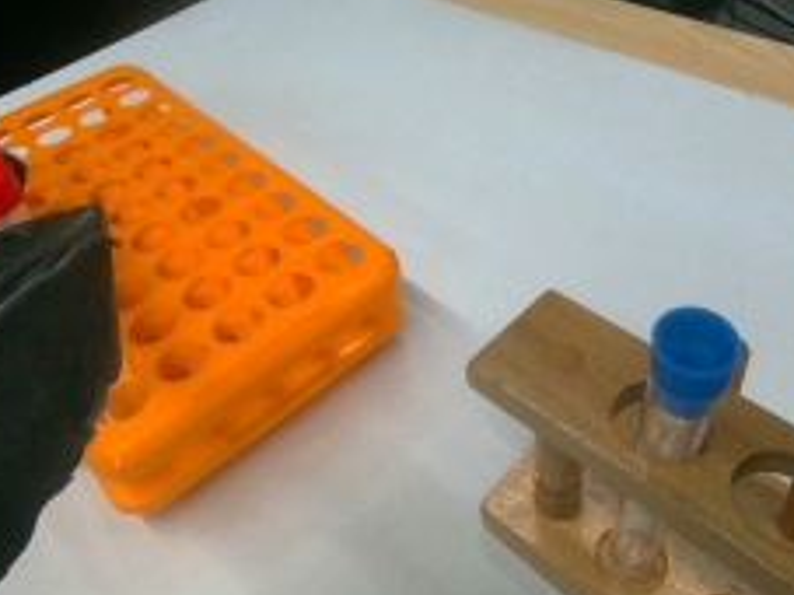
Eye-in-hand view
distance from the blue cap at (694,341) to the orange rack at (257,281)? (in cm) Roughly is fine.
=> 17 cm
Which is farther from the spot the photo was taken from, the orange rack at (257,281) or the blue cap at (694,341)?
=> the orange rack
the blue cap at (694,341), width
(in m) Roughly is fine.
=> 0.02 m
